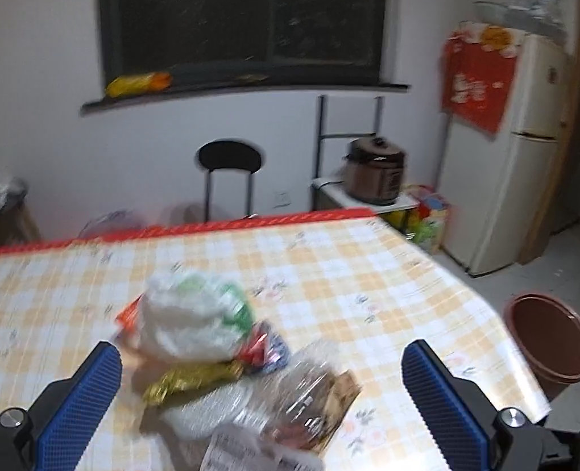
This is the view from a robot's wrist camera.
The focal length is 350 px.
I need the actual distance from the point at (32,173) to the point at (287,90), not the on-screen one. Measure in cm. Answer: 119.1 centimetres
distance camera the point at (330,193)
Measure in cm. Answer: 165.6 centimetres
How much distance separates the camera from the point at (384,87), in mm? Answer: 1685 millimetres
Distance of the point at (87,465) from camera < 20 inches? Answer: yes
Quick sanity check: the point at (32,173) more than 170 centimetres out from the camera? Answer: no
